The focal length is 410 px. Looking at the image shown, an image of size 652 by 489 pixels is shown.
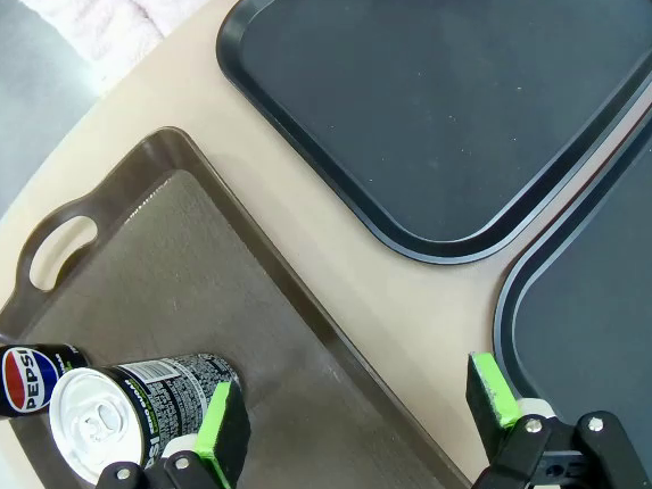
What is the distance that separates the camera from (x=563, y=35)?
239 mm

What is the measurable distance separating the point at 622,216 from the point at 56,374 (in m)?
0.388

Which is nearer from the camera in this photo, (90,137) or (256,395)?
(256,395)

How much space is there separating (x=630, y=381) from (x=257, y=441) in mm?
244

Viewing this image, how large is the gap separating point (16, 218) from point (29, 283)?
85 mm

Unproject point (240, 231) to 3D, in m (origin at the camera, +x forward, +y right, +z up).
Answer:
(0.260, -0.055, 0.008)

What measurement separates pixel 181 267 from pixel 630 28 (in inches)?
15.32

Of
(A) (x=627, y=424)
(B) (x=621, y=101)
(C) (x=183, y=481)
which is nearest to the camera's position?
(C) (x=183, y=481)

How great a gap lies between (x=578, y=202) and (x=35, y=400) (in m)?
0.368

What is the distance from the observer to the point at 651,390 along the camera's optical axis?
0.197 metres

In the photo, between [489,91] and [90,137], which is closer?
[489,91]

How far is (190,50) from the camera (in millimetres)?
295

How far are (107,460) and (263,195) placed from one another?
0.599 ft

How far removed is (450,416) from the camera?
22.3 cm

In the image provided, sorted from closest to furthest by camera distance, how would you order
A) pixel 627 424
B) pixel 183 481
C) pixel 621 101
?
pixel 183 481 → pixel 627 424 → pixel 621 101

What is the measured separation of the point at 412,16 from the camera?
26.2cm

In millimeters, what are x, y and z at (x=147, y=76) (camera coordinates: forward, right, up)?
(300, -147, 139)

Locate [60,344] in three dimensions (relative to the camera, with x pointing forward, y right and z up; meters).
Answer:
(0.278, -0.213, -0.080)

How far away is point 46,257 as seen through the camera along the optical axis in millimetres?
283

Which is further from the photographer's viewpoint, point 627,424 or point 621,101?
point 621,101

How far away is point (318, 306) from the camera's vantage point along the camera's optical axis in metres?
0.238

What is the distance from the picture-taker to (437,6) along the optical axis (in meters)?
0.260

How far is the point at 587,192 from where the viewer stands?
0.224 meters
